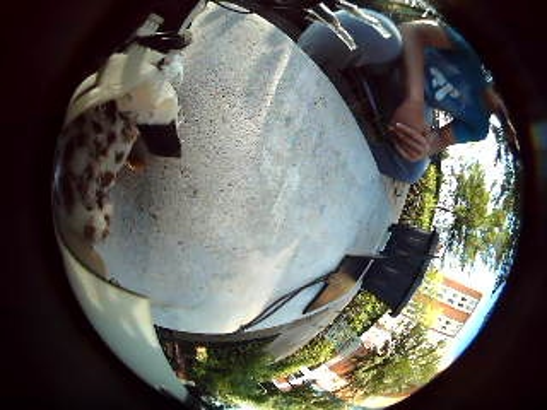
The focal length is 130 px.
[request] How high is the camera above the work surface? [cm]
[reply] 14.1 centimetres.
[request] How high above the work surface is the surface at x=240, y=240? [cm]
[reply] 0.0 centimetres.
